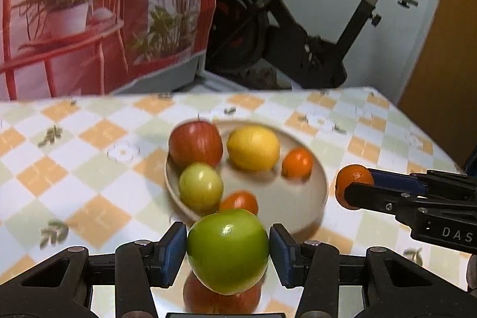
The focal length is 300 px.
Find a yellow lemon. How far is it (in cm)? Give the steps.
Pixel: (253, 146)
Edges: (227, 148), (280, 148)
Span in pixels = 280 - 227 = 53 px
Actual span ≈ 6.4 cm
Depth = focal length · actual span / span in pixels = 300 · 6.4 / 53 = 36.2 cm
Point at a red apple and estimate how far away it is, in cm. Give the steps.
Pixel: (195, 140)
Edges: (168, 145), (222, 142)
Span in pixels = √((222 - 168)² + (145 - 142)²) = 54 px
Actual span ≈ 6.1 cm
Depth = focal length · actual span / span in pixels = 300 · 6.1 / 54 = 33.9 cm
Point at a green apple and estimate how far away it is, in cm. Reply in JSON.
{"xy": [226, 243], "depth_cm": 14.0}
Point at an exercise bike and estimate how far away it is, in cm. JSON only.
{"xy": [242, 34], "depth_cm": 134.9}
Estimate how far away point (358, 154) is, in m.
0.451
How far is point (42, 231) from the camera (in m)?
0.278
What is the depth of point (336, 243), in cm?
32.1
